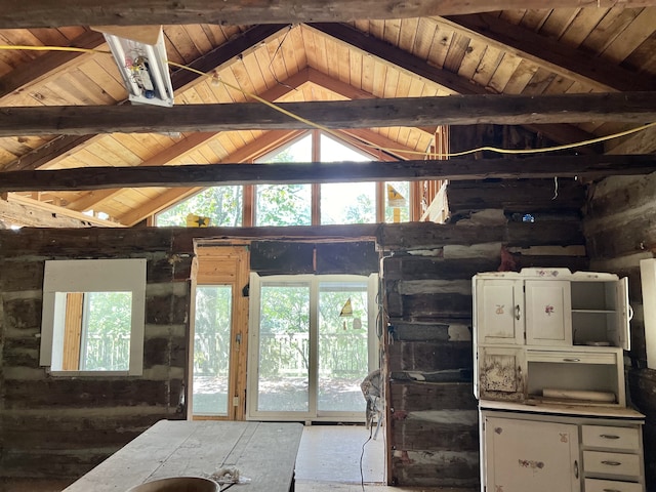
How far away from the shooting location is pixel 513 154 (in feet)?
13.3

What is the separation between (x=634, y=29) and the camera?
2727 millimetres

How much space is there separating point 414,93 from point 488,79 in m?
0.90

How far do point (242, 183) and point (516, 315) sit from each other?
247 centimetres

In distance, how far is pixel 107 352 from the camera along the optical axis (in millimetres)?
5652

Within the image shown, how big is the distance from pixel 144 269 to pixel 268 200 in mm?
2365

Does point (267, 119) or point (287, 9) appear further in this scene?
point (267, 119)

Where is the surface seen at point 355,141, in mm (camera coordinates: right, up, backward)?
(365, 1400, -6184)

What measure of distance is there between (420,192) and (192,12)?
4.87 m

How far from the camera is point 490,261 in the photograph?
417 centimetres

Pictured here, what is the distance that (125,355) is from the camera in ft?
18.7

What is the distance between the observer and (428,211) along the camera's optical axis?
5.41 m

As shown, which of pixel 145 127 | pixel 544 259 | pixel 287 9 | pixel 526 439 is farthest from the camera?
pixel 544 259

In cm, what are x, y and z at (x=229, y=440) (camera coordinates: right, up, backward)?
(-53, -105, -248)

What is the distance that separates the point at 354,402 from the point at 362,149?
11.6 ft

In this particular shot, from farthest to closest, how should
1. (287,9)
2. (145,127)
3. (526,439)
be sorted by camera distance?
1. (526,439)
2. (145,127)
3. (287,9)

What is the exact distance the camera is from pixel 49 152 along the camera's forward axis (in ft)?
13.9

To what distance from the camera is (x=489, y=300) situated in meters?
3.72

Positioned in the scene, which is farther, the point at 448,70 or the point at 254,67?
the point at 254,67

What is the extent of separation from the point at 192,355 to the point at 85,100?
251 cm

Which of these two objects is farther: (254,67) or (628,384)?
(254,67)

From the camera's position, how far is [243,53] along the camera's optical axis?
4074mm

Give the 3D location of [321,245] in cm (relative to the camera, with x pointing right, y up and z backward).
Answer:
(-10, 1, -664)
